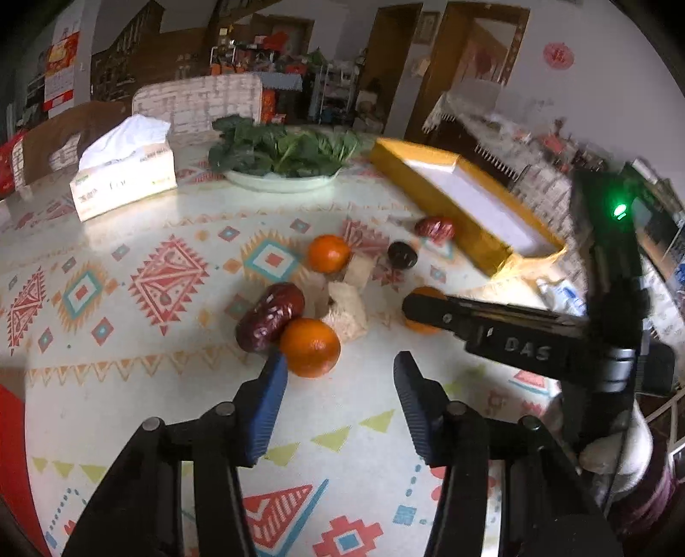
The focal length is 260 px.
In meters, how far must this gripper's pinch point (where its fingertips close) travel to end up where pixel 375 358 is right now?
0.045

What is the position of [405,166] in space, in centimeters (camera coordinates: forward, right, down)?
(33.7, 9.1, -17.3)

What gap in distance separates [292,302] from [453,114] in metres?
1.696

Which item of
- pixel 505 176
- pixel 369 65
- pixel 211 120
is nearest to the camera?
pixel 211 120

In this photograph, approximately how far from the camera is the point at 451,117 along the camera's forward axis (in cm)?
127.3

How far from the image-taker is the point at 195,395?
125 mm

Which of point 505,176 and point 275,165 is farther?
point 505,176

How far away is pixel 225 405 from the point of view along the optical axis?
7.5 centimetres

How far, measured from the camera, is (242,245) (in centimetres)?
21.5

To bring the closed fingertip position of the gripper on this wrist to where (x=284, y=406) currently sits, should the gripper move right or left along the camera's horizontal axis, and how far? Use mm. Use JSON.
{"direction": "left", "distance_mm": 31}

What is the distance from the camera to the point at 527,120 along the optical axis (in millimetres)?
1056

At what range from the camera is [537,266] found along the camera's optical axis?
26.9cm

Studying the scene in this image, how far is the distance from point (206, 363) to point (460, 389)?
0.550 ft

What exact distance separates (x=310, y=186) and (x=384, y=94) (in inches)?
125.41

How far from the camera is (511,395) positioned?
0.539ft

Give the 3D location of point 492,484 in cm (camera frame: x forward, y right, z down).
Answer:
(11.4, 9.8, 12.7)

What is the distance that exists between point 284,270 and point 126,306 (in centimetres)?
13.1

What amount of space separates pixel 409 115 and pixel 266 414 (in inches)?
115.47

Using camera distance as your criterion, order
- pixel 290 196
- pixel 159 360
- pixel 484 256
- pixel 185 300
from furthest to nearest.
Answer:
pixel 290 196 → pixel 484 256 → pixel 185 300 → pixel 159 360

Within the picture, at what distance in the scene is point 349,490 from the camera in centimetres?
10.8

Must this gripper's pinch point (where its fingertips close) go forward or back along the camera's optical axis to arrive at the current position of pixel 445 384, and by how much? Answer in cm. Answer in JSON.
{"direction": "forward", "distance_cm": 3.2}

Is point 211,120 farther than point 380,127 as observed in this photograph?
No

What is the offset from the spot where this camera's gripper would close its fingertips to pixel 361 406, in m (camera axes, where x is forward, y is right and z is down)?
(0.013, 0.012, 0.034)

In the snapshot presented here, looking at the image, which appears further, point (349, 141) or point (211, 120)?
point (211, 120)

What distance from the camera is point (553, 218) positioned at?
1.562ft

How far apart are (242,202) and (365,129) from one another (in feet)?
10.651

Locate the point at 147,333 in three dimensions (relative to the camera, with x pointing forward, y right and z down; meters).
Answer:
(0.139, -0.129, 0.030)
